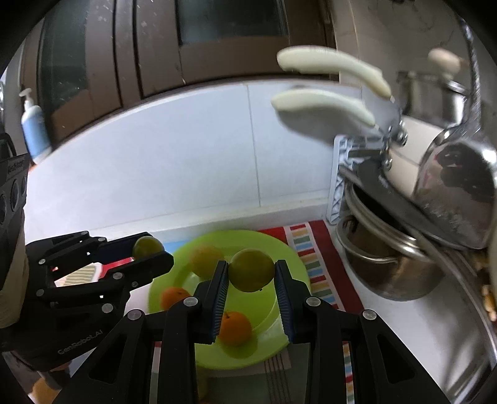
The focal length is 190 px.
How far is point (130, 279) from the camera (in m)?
0.104
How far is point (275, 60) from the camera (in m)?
0.246
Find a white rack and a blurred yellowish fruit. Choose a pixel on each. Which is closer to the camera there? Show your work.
White rack: at (337, 186), depth ~ 27.9 cm
Blurred yellowish fruit: at (205, 259), depth ~ 24.4 cm
Comparison: 24.4 < 27.9
Closer: blurred yellowish fruit
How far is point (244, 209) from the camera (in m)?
0.325
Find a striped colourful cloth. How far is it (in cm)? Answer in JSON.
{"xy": [313, 264], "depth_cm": 26.7}
